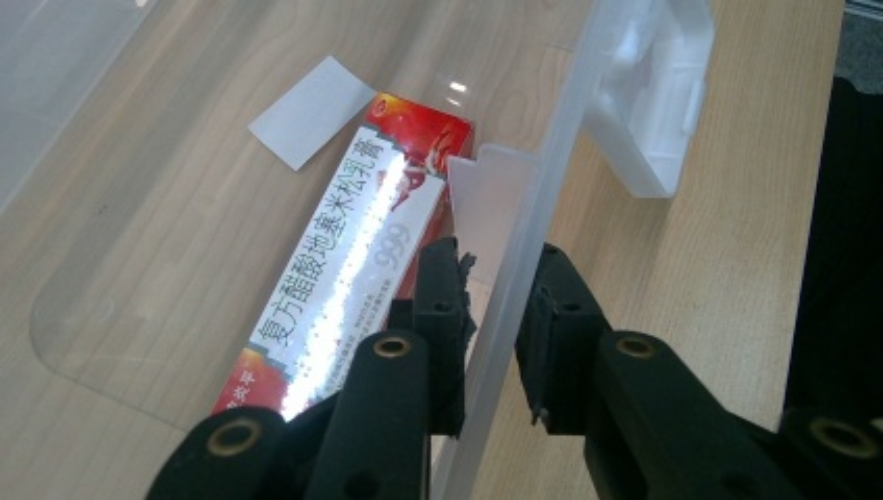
How much does the small white label measure along its longest side in m? Roughly is fine.
0.05

how far away is the small white label from the camera in this shot
In m, please. Roughly is fine.
0.21

